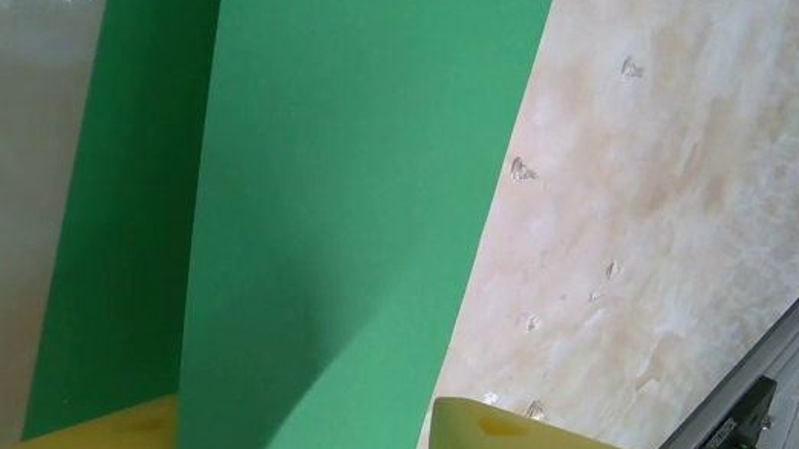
Query: Should the gripper go up or down in the onboard camera view so it's aimed squarely at the green paper at column 110, row 334?
a) up
b) down
Result: a
Query: Relative to the TCP, is the green paper at column 110, row 334 off to the right?
a) No
b) Yes
Result: a
